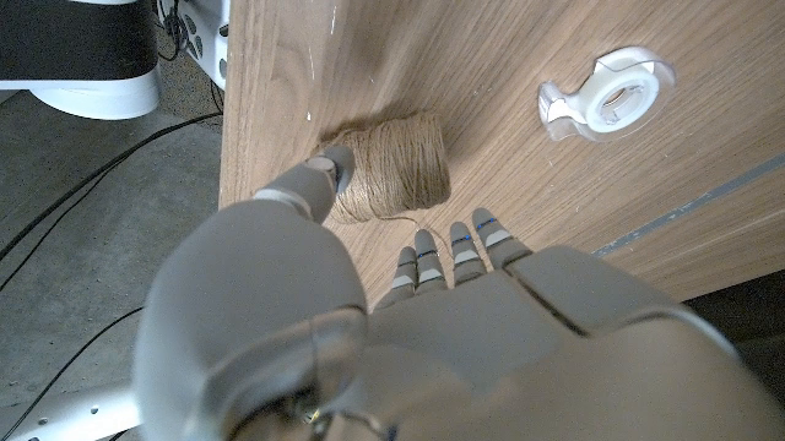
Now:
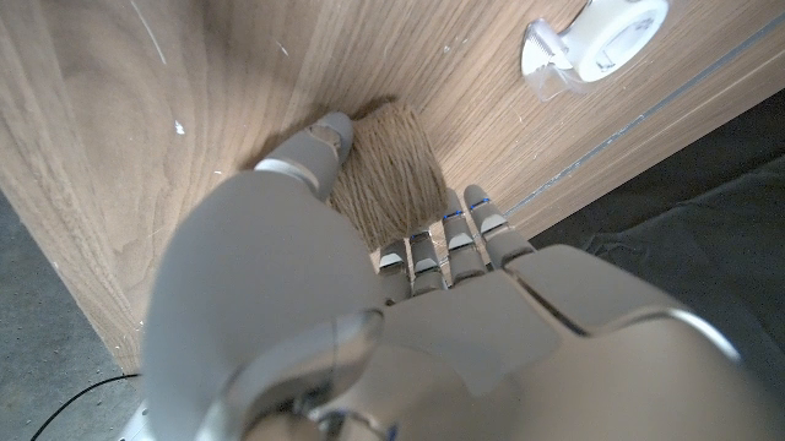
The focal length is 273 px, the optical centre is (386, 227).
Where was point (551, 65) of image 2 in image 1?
[564, 115]
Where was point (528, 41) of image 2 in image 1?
[540, 96]
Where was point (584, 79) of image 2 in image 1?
[594, 128]
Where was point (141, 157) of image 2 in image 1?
[286, 129]
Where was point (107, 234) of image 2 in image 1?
[252, 177]
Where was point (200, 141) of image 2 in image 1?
[316, 126]
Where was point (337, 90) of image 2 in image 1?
[400, 109]
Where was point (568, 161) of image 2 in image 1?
[622, 227]
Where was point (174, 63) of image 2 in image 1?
[317, 79]
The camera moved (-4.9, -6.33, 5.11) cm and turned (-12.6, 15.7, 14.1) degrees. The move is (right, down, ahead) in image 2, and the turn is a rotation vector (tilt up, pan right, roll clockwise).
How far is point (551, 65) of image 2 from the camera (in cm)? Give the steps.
Match in image 1: (564, 115)
Lens distortion: small, but non-square pixels can throw off triangulation
Estimated depth ~ 16.6 cm
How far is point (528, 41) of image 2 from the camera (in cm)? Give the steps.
Match in image 1: (540, 96)
Lens distortion: small, but non-square pixels can throw off triangulation
Estimated depth ~ 15.4 cm
